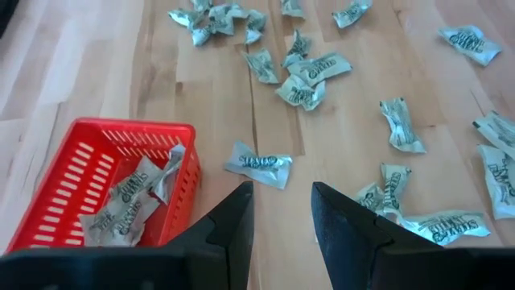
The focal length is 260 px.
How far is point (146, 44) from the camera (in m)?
0.33
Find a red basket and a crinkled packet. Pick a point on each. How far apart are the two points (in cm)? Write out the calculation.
Red basket: at (106, 144), depth ~ 23.9 cm
Crinkled packet: at (405, 140), depth ~ 22.7 cm
Offset across the image ~ 26.9 cm
Depth offset = 23.9 - 22.7 = 1.2 cm
Straight-line distance = sqrt(offset across the image**2 + depth offset**2) = sqrt(26.9**2 + 1.2**2) = 26.9 cm
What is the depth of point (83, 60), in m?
0.33
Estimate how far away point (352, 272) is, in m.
0.07
